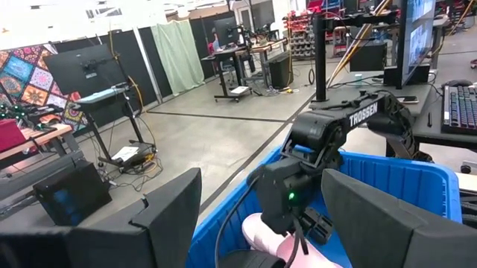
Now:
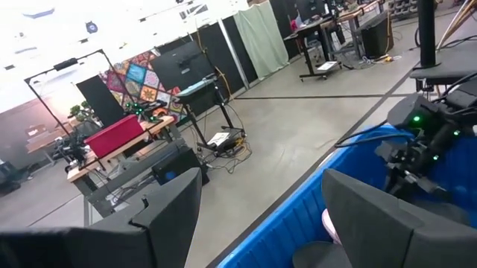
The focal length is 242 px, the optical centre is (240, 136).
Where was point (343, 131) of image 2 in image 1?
[252, 151]
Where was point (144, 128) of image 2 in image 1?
[27, 136]
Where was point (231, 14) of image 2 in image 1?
[148, 25]
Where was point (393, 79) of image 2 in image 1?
[293, 108]
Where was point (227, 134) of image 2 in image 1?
[136, 149]
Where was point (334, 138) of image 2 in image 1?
[244, 157]
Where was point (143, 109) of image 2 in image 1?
[27, 113]
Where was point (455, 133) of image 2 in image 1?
moved
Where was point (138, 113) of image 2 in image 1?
[18, 118]
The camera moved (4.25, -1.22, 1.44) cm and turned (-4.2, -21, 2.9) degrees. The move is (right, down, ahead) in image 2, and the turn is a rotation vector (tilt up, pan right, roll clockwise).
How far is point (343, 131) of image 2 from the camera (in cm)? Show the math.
In image 1: (252, 151)
Lens distortion: small
With the camera's turn undone = (252, 151) rotated by (4.2, 21, -2.9) degrees = (347, 131)
Parallax in x = 347 - 343 = 4 px, too small to triangulate
Depth ≈ 257.5 cm
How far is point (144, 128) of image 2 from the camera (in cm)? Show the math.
In image 1: (27, 136)
Lens distortion: small
With the camera's turn undone = (27, 136) rotated by (4.2, 21, -2.9) degrees = (150, 127)
Parallax in x = 150 - 144 = 6 px, too small to triangulate
Depth ≈ 275.7 cm
